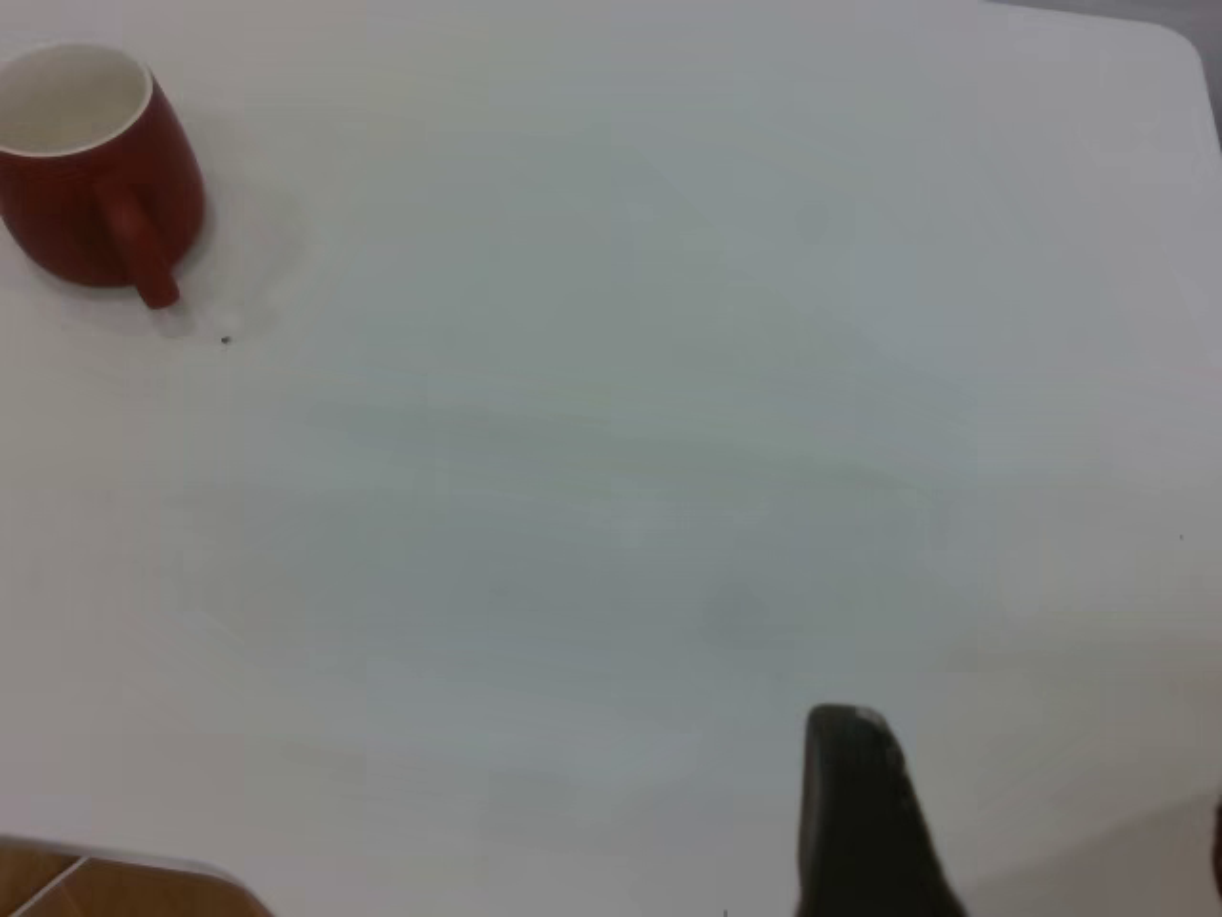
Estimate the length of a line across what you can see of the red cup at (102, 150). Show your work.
True size ≈ 10.8 cm
Edges: (102, 48), (102, 285)
Size in the image = 285 - 48 = 237 px
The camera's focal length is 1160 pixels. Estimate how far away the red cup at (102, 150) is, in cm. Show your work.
Depth = focal length × true size / size in the image = 1160 × 10.8 / 237 = 52.9 cm
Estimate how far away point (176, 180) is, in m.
0.55
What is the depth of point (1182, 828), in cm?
45.1
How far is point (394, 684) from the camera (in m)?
0.47
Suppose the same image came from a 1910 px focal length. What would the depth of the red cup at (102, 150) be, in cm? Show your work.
Depth = focal length × true size / size in the image = 1910 × 10.8 / 237 = 87.0 cm
